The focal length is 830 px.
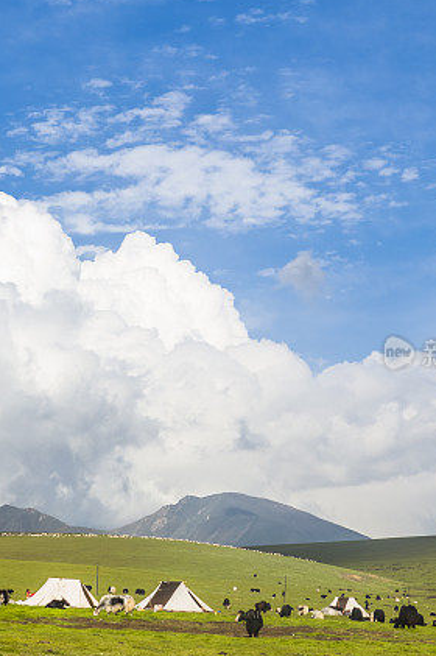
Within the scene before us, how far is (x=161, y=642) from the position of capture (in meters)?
64.0

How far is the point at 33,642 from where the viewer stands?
5633 centimetres

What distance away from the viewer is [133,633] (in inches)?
2748

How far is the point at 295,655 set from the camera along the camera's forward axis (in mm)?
58245

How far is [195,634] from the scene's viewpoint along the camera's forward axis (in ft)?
234

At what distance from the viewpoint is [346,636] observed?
3065 inches

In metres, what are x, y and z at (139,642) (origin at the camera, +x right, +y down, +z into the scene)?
(-6.01, 24.22, 62.85)

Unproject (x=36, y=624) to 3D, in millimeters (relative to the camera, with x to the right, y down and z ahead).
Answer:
(-16710, 27476, 75766)

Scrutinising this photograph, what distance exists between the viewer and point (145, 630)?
74.2m

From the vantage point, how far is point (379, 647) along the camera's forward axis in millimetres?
68119

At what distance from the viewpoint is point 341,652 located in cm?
6290

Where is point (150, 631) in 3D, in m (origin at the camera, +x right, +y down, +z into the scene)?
(-5.93, 26.79, 72.02)
